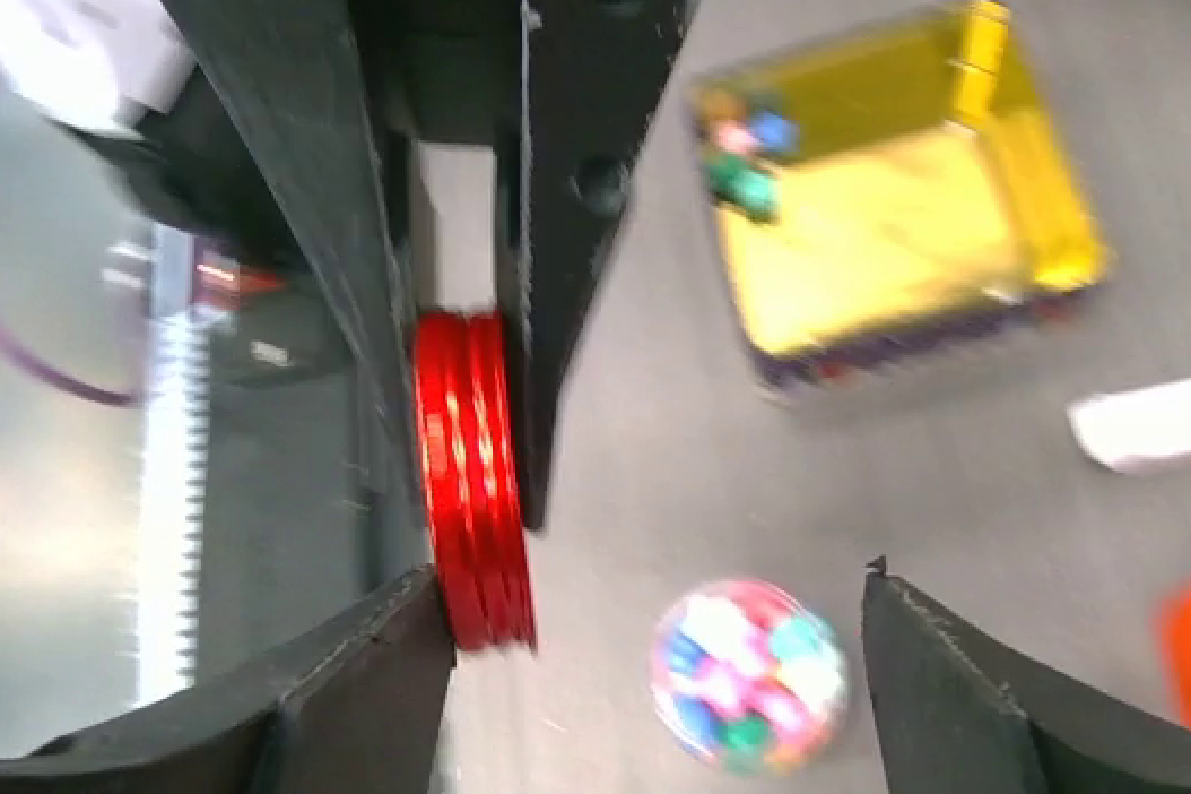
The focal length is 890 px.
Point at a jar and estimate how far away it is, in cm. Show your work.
Pixel: (749, 672)
Opposite edges: (749, 580), (749, 767)
Size in pixels = 767 − 580 = 187 px
Physical size ≈ 7.4 cm
Depth = focal length × physical size ÷ size in pixels = 890 × 7.4 ÷ 187 = 35.2 cm
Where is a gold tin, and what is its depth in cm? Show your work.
Pixel: (900, 197)
Opposite edges: (720, 238), (1058, 137)
Size in pixels = √((1058 − 720)² + (238 − 137)²) = 353 px
Physical size ≈ 17.7 cm
Depth = focal length × physical size ÷ size in pixels = 890 × 17.7 ÷ 353 = 44.6 cm
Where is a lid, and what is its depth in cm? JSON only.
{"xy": [471, 492], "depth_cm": 13.9}
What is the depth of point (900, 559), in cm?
43.1
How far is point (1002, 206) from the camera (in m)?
0.472
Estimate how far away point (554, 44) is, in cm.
10.8
